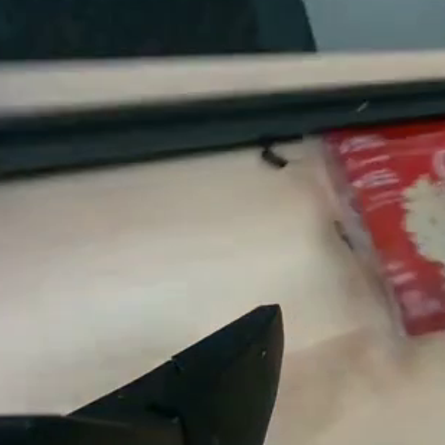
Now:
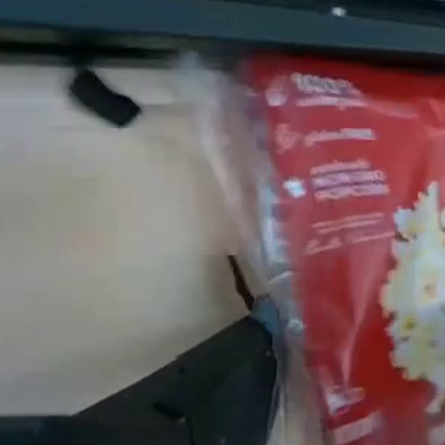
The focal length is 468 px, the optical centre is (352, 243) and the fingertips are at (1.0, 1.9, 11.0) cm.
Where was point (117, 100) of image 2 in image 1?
[277, 160]
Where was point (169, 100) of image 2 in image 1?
[301, 156]
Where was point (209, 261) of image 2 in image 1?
[323, 223]
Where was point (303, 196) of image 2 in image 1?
[358, 187]
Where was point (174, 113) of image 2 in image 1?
[302, 161]
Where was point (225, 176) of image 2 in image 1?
[327, 184]
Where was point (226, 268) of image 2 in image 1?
[332, 226]
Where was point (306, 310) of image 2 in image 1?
[368, 235]
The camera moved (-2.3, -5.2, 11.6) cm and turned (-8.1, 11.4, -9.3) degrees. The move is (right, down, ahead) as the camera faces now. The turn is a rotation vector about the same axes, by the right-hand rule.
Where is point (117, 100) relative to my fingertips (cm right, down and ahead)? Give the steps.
Same point in image 1: (277, 160)
Lens distortion: small
Corrected for the turn = (277, 160) rotated by (8.1, -11.4, 9.3) degrees = (194, 63)
Parallax in x = 194 - 117 = 77 px
Pixels from centre = 194 - 352 = -158 px
Depth = (focal length * move right - pixels from centre * move ahead) / parallax = (468 * (-2.3) - (-158) * 11.6) / 77 = (-1076.4 - (-1832.8)) / 77 = 756.4 / 77 = 9.8 cm
Right of the camera = (x - centre x) * depth / focal length = (117 - 352) * 9.8 / 468 = -4.9 cm
Down from the camera = (y - centre y) * depth / focal length = (100 - 243) * 9.8 / 468 = -3.0 cm
From the fingertips = (right, down, depth) - fingertips = (-4.9, -3.0, 9.8) - (1.0, 1.9, 11.0) = (-5.9, -4.9, -1.2) cm
Between the fingers? no
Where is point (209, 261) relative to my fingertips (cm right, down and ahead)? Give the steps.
Same point in image 1: (323, 223)
Lens distortion: small
Corrected for the turn = (323, 223) rotated by (8.1, -11.4, 9.3) degrees = (235, 142)
Parallax in y = 142 - 261 = -119 px
Pixels from centre = 142 - 243 = -101 px
Depth = (focal length * move down - pixels from centre * move ahead) / parallax = (468 * (-5.2) - (-101) * 11.6) / (-119) = (-2433.6 - (-1171.6)) / (-119) = -1262 / (-119) = 10.6 cm
Right of the camera = (x - centre x) * depth / focal length = (209 - 352) * 10.6 / 468 = -3.2 cm
Down from the camera = (y - centre y) * depth / focal length = (261 - 243) * 10.6 / 468 = 0.4 cm
From the fingertips = (right, down, depth) - fingertips = (-3.2, 0.4, 10.6) - (1.0, 1.9, 11.0) = (-4.2, -1.5, -0.4) cm
Between the fingers? maybe
